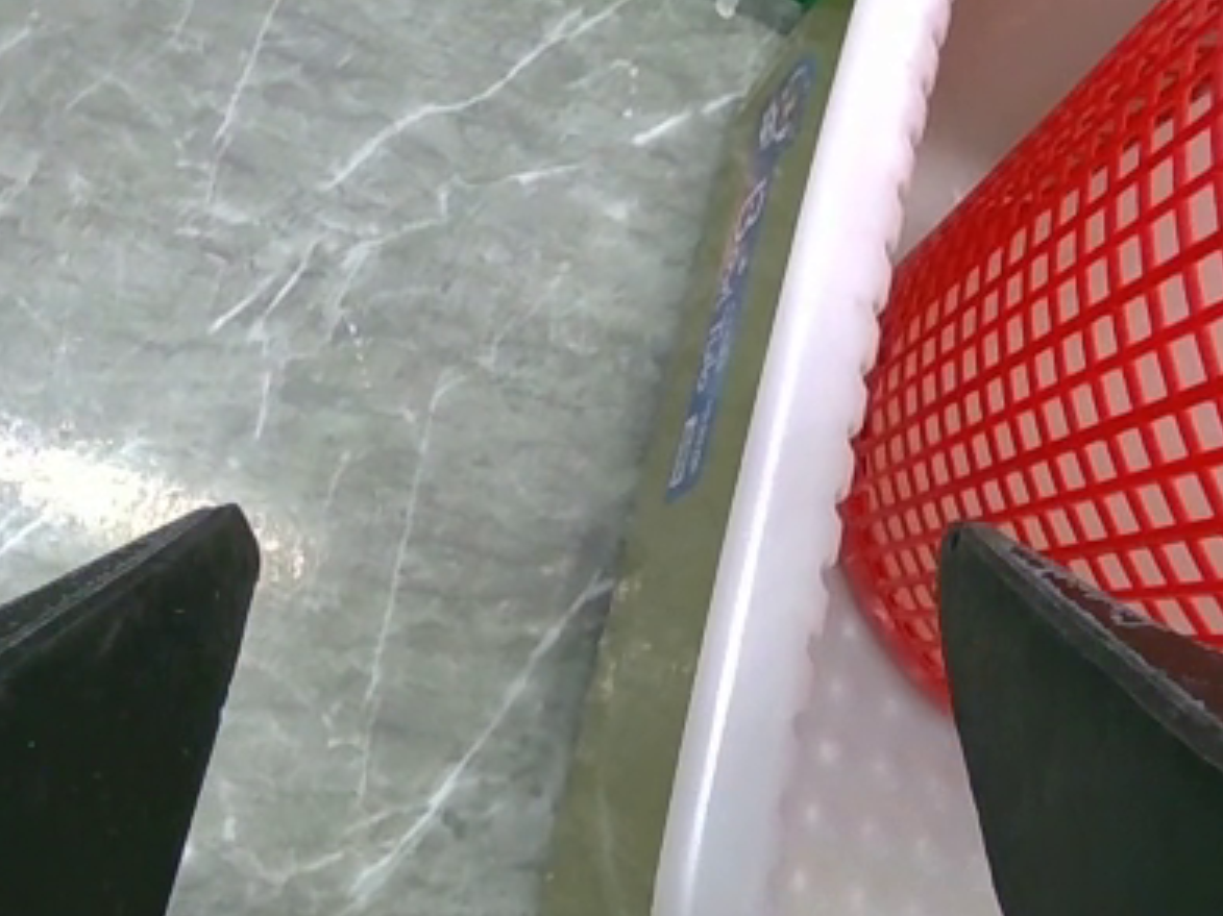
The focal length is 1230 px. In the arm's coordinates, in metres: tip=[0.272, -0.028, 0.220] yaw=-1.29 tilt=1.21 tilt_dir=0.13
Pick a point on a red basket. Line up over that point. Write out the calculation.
Red basket: at (1193, 351)
Spot straight below the gripper: (344, 669)
Offset right in the picture ≈ 0.108 m
Offset up in the picture ≈ 0.041 m
Picture right, in the arm's axes = (cos(yaw), sin(yaw)) = (cos(-1.29), sin(-1.29)) = (0.277, -0.961)
Picture up, in the arm's axes = (-sin(yaw), cos(yaw)) = (0.961, 0.277)
Move = offset right × picture right + offset up × picture up = 0.108 × (0.277, -0.961) + 0.041 × (0.961, 0.277) = (0.069, -0.092) m
Target = tip + move = (0.272, -0.028) + (0.069, -0.092) = (0.341, -0.120) m
Distance to move = √(0.069² + (-0.092)²) = 0.115 m
Lined up already (within 0.02 m)? 0.115 ≥ 0.02, so no
